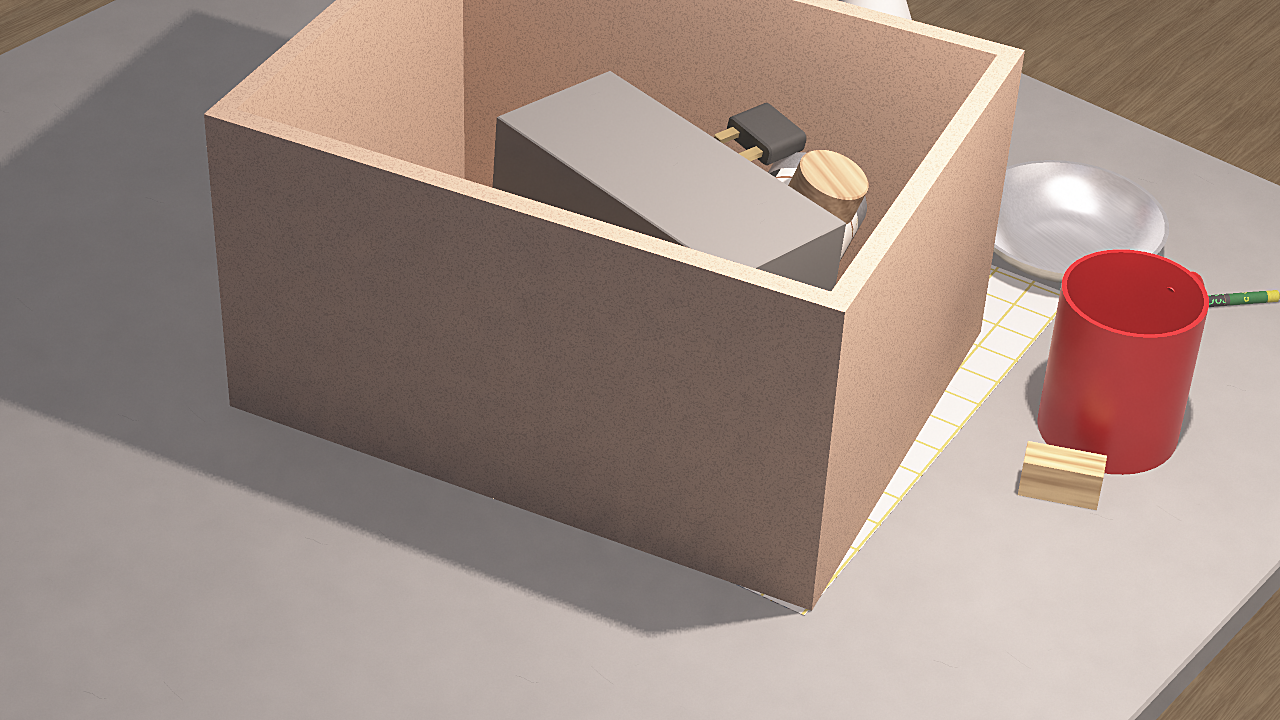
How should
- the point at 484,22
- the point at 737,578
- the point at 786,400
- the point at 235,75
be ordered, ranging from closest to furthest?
the point at 786,400 → the point at 737,578 → the point at 484,22 → the point at 235,75

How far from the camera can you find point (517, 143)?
146.7cm

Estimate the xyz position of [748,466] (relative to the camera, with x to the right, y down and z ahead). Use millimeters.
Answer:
(61, 60, 1387)

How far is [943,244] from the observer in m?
1.461

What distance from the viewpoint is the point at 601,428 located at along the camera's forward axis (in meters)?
1.422

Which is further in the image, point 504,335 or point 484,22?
point 484,22

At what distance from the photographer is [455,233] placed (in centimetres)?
138.5

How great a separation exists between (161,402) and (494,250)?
0.981ft

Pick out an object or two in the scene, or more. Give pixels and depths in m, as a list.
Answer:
- box [661,180]: 1.433 m
- bowl [1073,216]: 1.747 m

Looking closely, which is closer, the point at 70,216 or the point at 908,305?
the point at 908,305

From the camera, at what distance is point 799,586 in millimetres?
1424

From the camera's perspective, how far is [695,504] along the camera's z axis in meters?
1.423

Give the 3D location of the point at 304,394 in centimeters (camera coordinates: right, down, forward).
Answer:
(-20.8, 2.1, 151.9)

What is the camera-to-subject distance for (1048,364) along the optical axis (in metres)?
1.542

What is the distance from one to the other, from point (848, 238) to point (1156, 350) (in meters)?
0.202

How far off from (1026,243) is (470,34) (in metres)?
0.415

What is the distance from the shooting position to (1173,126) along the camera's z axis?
320.3cm

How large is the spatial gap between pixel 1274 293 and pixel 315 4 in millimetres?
781
